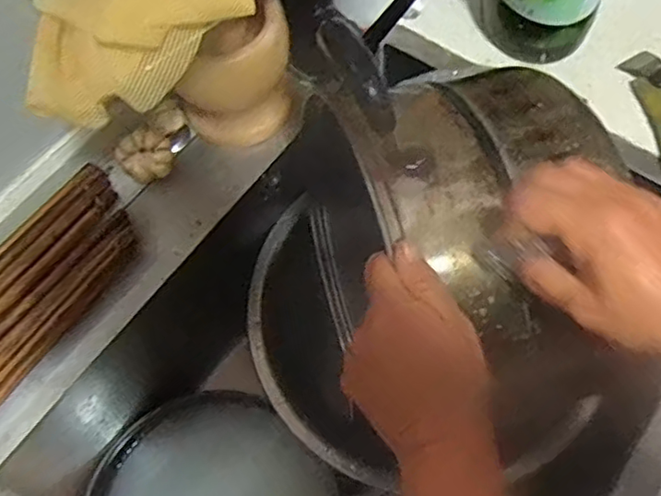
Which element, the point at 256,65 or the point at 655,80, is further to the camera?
the point at 655,80

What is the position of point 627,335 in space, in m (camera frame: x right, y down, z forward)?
(0.143, 0.042, 0.295)

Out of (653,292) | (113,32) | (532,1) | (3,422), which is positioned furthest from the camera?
(532,1)

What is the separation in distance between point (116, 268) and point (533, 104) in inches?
13.08

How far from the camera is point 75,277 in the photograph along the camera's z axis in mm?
475

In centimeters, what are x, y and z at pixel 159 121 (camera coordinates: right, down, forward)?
(-14.7, -10.9, 53.0)

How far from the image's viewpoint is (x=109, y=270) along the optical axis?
48.4 centimetres

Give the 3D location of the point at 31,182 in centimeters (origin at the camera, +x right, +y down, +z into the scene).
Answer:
(-23.7, -5.2, 48.9)

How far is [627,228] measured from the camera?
0.289m

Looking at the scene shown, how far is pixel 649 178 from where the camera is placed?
51.0cm

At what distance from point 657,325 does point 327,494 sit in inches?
14.66

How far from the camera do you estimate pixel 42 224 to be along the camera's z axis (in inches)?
18.46

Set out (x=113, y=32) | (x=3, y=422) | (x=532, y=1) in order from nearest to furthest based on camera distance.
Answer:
(x=113, y=32), (x=3, y=422), (x=532, y=1)

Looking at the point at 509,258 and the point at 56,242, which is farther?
the point at 56,242

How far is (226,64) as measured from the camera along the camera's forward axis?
1.473 feet

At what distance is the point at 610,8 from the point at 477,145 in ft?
1.030

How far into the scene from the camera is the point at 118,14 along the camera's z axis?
315mm

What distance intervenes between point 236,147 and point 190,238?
0.303 ft

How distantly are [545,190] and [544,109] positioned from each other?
0.346 feet

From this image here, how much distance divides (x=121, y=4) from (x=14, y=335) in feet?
0.882

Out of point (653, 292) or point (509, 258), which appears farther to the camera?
point (509, 258)

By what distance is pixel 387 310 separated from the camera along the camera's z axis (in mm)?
331

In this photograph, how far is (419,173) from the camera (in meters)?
0.368
